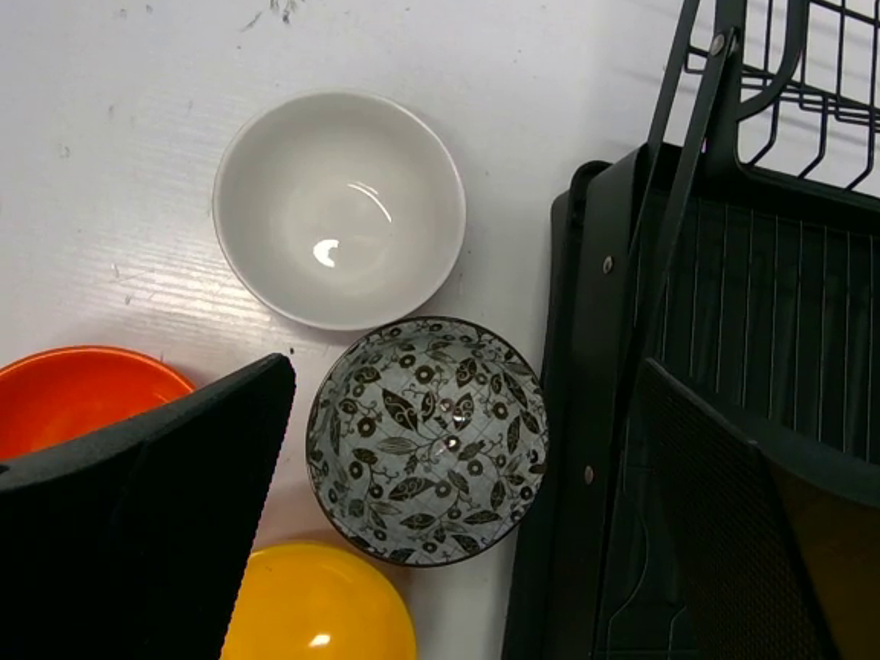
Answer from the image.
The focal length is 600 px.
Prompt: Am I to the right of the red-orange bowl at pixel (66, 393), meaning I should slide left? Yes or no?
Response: yes

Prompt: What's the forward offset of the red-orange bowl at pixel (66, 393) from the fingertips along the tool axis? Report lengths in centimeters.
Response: 5.0 cm

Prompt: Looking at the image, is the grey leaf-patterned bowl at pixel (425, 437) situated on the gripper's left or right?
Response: left

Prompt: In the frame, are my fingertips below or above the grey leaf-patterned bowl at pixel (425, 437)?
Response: above

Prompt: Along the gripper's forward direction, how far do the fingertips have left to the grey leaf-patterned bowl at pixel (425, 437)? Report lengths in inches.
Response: 2.7 in

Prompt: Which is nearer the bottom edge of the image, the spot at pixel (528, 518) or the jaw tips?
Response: the spot at pixel (528, 518)

